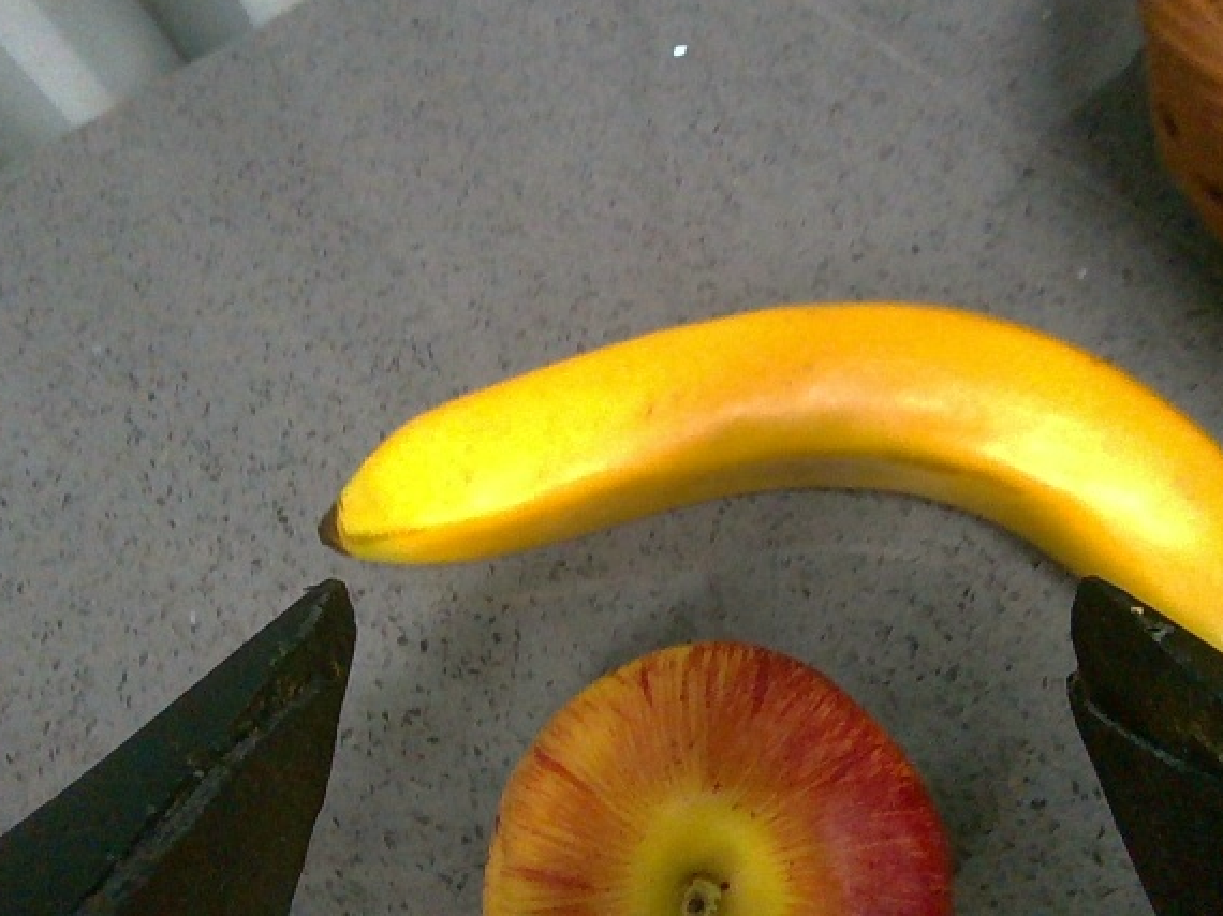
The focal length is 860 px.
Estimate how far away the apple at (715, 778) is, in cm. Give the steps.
Physical size ~ 5.4 cm
Endpoints: (511, 778), (921, 778)
Size in the image = 921 - 511 = 410 px
Distance from the camera = focal length * physical size / size in the image = 860 * 5.4 / 410 = 11.3 cm
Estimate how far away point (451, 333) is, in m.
0.231
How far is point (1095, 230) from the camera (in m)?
0.219
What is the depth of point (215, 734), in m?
0.072
